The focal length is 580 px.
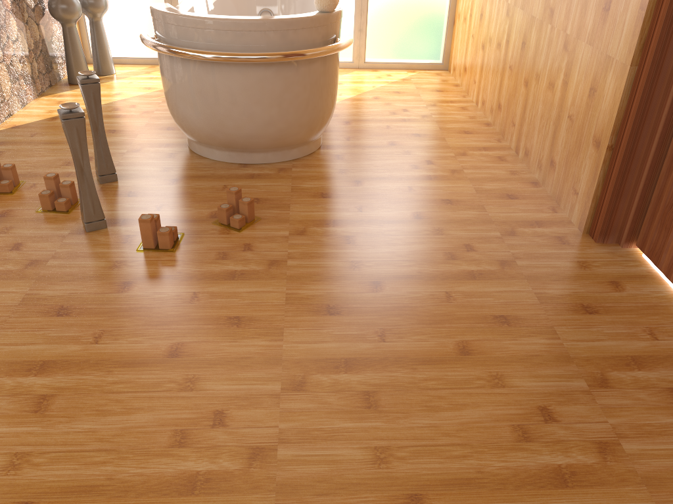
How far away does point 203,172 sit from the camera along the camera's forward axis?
2.73m

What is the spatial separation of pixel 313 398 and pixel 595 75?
1642mm

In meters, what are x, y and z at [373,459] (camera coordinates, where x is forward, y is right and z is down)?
(1.36, 0.09, 0.48)

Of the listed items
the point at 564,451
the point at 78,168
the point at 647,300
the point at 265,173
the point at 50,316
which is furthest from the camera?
the point at 265,173

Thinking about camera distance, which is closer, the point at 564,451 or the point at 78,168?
the point at 564,451

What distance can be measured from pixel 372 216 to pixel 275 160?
70 centimetres

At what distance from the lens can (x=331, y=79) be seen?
2.71 m

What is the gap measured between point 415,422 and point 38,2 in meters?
3.55

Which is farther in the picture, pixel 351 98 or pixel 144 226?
pixel 351 98

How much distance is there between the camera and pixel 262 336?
1.73 metres

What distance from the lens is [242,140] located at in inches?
105

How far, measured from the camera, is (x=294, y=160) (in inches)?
114

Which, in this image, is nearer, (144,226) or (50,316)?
(50,316)

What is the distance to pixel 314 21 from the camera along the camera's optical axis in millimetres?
2457

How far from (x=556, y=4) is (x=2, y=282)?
2474 mm

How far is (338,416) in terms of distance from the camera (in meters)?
1.47

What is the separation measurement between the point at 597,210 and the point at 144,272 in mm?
1701

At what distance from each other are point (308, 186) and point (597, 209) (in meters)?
1.20

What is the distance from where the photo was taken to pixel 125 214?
2.36 metres

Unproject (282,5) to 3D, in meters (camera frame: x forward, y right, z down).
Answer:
(3.88, -0.36, -1.64)

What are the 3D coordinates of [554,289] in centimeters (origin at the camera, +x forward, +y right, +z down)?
(198, 74, 13)

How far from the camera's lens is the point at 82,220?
2.24 m

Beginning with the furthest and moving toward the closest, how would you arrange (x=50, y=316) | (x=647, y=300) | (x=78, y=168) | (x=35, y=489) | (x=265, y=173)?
1. (x=265, y=173)
2. (x=78, y=168)
3. (x=647, y=300)
4. (x=50, y=316)
5. (x=35, y=489)
